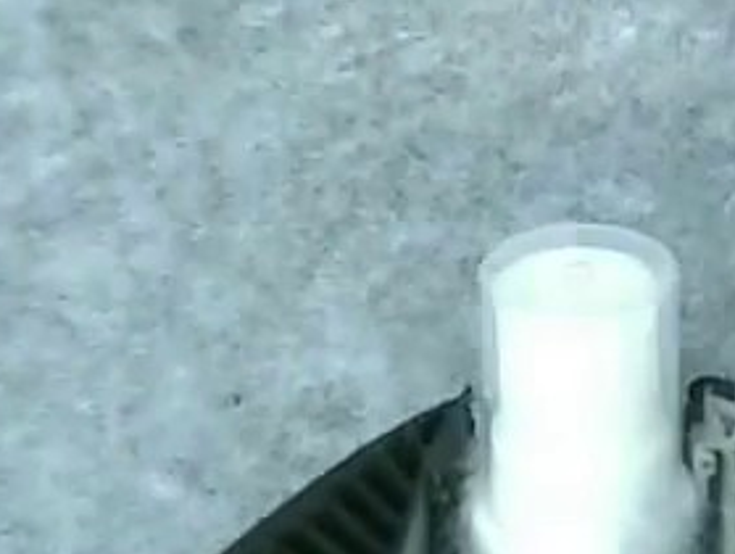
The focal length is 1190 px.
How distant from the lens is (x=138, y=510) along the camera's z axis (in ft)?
0.543

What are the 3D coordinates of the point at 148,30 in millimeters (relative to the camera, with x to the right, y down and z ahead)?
(-23, -26, 130)

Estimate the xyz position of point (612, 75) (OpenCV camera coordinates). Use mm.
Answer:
(26, -21, 124)

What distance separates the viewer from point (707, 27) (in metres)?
0.119

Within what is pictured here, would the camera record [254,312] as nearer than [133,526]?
Yes

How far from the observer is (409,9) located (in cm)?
12.4

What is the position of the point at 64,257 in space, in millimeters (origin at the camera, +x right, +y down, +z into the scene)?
(-35, -2, 147)

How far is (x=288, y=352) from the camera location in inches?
5.86

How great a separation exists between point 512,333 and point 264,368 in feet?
0.153

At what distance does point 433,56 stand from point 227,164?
27mm

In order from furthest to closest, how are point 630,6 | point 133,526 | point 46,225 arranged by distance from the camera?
point 133,526, point 46,225, point 630,6

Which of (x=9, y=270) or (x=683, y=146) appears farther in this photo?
(x=9, y=270)

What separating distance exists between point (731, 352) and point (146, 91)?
0.074 meters

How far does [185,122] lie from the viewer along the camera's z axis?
0.135 m

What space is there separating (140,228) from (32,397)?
0.100 ft

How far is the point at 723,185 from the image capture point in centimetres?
12.8

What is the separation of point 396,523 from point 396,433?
14mm

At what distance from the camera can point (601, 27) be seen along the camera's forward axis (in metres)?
0.121

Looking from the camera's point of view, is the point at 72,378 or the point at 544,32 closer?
the point at 544,32

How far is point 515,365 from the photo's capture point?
113 millimetres

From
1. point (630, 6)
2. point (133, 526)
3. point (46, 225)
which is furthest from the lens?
point (133, 526)

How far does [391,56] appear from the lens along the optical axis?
0.127m

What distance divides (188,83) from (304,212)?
0.062ft
